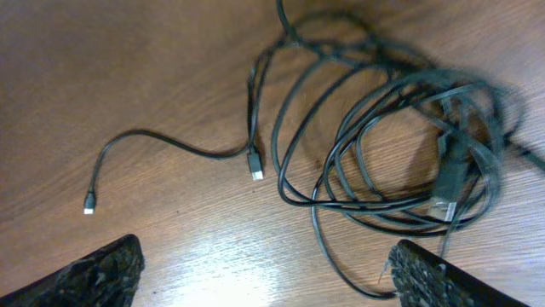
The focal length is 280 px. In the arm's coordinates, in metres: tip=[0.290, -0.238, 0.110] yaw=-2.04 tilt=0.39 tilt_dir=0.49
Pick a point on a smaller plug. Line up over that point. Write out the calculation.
Smaller plug: pixel (88, 205)
Spot straight below the gripper: (322, 165)
Gap right in the image ≈ -0.248 m
Gap up in the image ≈ -0.068 m
Image right, in the arm's axes = (cos(yaw), sin(yaw)) = (cos(-2.04), sin(-2.04)) = (-0.452, -0.892)
Image up, in the arm's axes = (-sin(yaw), cos(yaw)) = (0.892, -0.452)
Move = gap right × image right + gap up × image up = -0.248 × (-0.452, -0.892) + (-0.068) × (0.892, -0.452) = (0.051, 0.252) m
Target = tip + move = (0.290, -0.238) + (0.051, 0.252) = (0.341, 0.014) m
Length of the move = √(0.051² + 0.252²) = 0.257 m
Lined up already (within 0.02 m)? 0.257 ≥ 0.02, so no
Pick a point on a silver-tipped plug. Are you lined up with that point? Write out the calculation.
Silver-tipped plug: pixel (255, 164)
Spot straight below the gripper: (322, 165)
Gap right in the image ≈ -0.053 m
Gap up in the image ≈ -0.003 m
Image right, in the arm's axes = (cos(yaw), sin(yaw)) = (cos(-2.04), sin(-2.04)) = (-0.452, -0.892)
Image up, in the arm's axes = (-sin(yaw), cos(yaw)) = (0.892, -0.452)
Move = gap right × image right + gap up × image up = -0.053 × (-0.452, -0.892) + (-0.003) × (0.892, -0.452) = (0.021, 0.049) m
Target = tip + move = (0.290, -0.238) + (0.021, 0.049) = (0.311, -0.189) m
Length of the move = √(0.021² + 0.049²) = 0.053 m
Lined up (within 0.02 m)? 0.053 ≥ 0.02, so no
